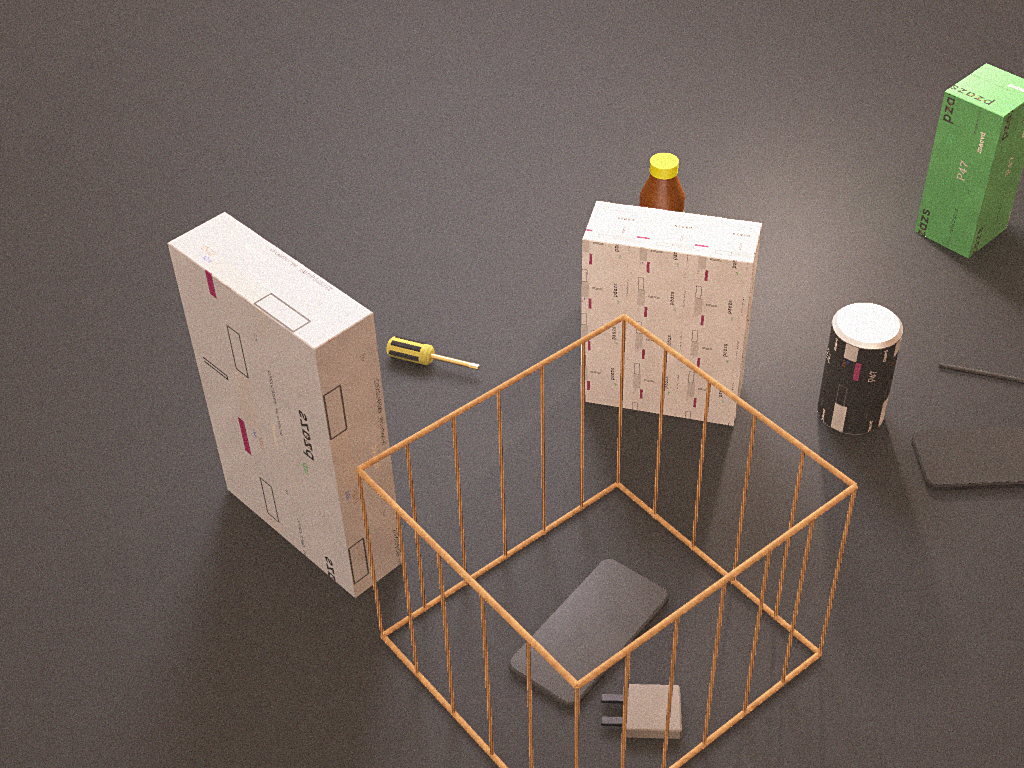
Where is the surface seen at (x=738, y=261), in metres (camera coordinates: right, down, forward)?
(0.204, -0.110, 1.263)

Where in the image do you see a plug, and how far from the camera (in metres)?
[647,711], 1.151 metres

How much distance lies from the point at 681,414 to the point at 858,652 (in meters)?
0.315

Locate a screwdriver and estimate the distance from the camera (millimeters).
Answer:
[419,353], 1466 millimeters

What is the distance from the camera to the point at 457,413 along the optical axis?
111.9 centimetres

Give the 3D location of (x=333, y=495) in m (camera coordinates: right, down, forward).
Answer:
(-0.149, 0.093, 1.172)

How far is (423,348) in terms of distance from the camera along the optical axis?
4.812ft

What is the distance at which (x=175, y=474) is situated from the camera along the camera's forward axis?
1375 mm

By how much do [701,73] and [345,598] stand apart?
0.965 meters

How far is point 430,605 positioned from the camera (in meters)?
1.245

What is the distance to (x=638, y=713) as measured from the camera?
1150 millimetres

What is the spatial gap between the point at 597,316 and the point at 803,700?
16.08 inches

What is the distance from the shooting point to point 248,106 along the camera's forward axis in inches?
73.05

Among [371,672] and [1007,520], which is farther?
[1007,520]

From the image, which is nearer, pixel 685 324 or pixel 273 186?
pixel 685 324

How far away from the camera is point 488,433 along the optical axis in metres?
1.405

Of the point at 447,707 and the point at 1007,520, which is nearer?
the point at 447,707

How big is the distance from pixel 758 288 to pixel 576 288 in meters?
0.202

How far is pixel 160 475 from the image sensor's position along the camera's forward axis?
1.375m
